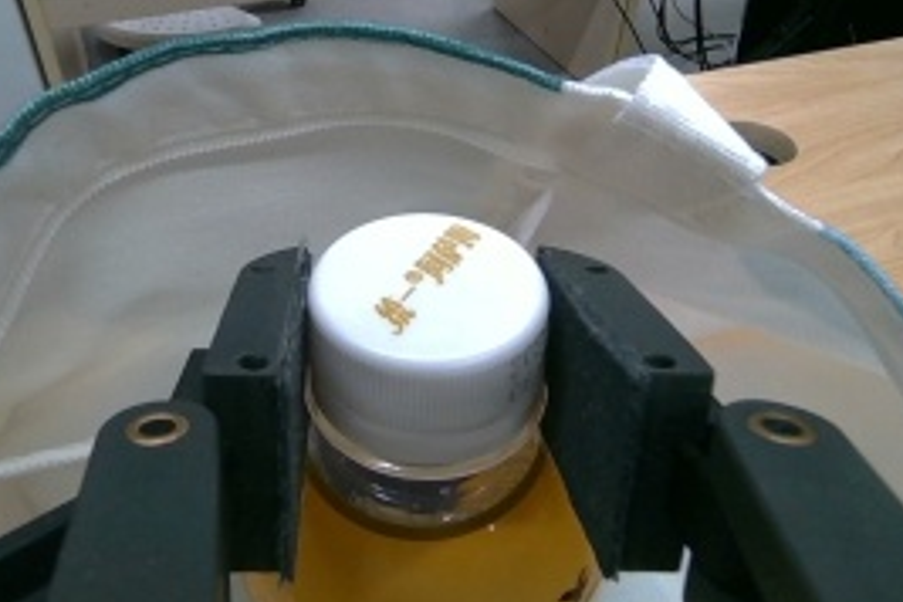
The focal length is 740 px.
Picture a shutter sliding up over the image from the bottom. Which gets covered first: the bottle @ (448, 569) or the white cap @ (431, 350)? the bottle
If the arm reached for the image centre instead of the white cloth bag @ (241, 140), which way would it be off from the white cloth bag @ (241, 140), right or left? right
